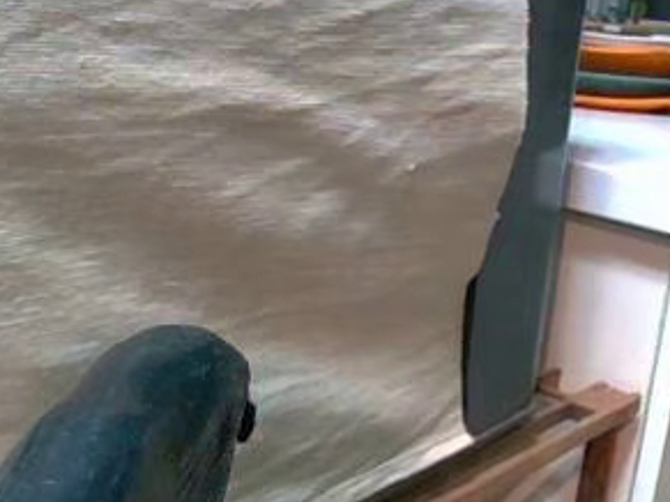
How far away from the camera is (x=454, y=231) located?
0.47m

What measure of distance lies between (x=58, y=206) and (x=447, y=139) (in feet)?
0.61

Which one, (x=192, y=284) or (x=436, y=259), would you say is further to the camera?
(x=436, y=259)

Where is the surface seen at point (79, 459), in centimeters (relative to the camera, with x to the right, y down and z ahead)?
(-1.9, 1.5, 6.9)

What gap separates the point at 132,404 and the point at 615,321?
2.105ft

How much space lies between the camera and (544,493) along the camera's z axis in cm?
72.6

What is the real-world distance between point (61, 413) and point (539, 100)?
465mm

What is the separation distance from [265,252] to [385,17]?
10.9 centimetres

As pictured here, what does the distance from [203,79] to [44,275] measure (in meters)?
0.09

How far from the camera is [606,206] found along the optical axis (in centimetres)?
65.3

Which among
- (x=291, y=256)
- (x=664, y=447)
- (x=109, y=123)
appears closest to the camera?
(x=109, y=123)

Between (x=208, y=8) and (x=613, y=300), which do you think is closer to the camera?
(x=208, y=8)

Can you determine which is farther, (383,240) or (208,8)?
(383,240)

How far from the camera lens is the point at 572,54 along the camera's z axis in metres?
0.53

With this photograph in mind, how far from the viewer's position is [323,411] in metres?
0.44

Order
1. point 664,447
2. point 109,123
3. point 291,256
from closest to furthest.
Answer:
point 109,123 → point 291,256 → point 664,447

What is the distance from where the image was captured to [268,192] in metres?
0.38

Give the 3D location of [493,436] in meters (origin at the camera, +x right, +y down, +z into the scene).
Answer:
(0.099, 0.116, 0.573)

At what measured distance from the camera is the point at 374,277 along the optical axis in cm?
43.8

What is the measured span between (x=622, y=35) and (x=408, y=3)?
0.67 m

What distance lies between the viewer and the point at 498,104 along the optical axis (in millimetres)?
446

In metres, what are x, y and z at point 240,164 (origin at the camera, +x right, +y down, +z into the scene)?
(-0.036, -0.033, 0.364)

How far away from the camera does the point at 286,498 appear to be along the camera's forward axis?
436 mm
